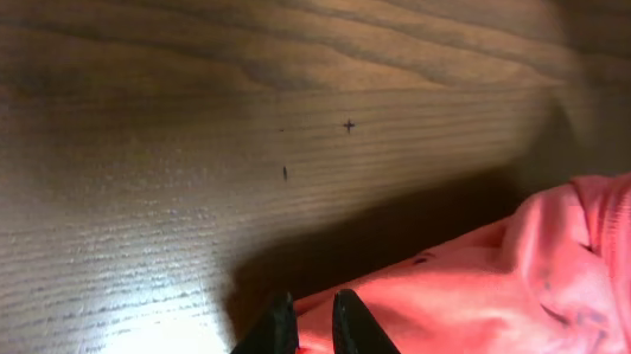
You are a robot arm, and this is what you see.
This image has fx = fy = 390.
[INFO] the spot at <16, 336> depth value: 13.4 cm.
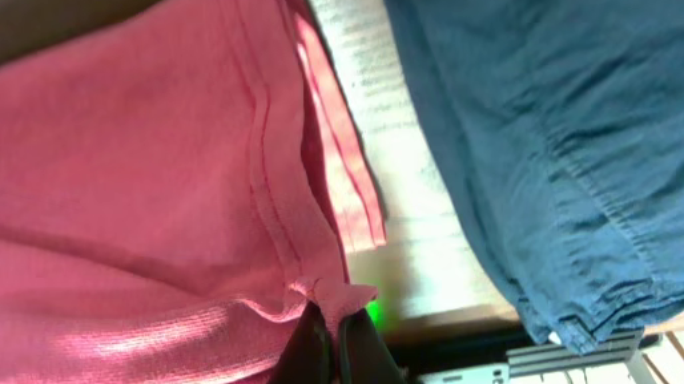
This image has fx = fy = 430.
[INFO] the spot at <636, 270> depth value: 25.6 cm.
